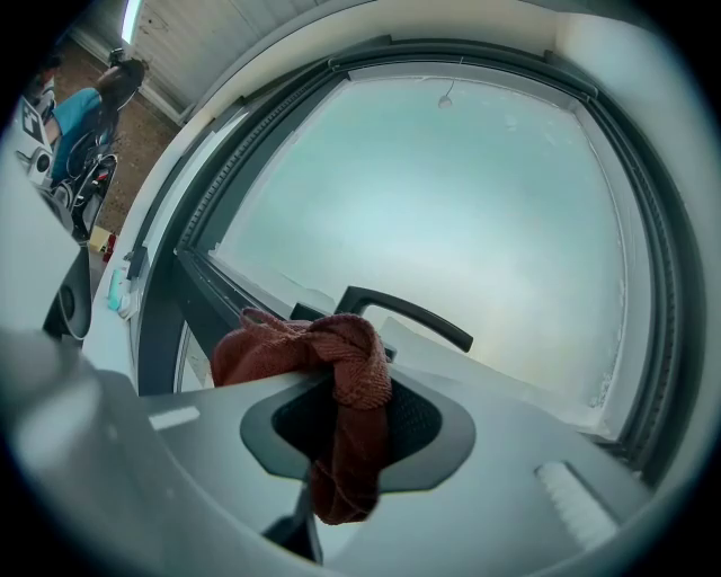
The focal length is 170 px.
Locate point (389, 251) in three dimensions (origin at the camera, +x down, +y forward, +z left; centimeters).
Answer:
(-3.8, 20.5, -3.6)

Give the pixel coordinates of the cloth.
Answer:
(338, 389)

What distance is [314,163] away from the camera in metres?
0.300

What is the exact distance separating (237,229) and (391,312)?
0.377 meters

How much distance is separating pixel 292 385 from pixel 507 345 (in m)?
0.201

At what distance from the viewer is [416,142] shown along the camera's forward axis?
240 millimetres

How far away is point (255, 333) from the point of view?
97 mm

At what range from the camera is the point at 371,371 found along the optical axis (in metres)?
0.071

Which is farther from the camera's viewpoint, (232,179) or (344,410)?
(232,179)

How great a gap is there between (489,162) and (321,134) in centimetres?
36.6

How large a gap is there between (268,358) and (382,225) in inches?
7.63

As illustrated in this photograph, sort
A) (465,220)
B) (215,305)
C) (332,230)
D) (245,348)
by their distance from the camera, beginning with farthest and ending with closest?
(332,230) > (465,220) > (215,305) > (245,348)

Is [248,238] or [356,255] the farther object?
[248,238]

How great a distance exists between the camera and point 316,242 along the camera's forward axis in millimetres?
241

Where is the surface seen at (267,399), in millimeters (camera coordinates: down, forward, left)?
(47, 55, 37)

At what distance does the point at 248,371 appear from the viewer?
9.3cm

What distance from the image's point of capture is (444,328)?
12.4cm

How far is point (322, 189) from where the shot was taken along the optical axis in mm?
269
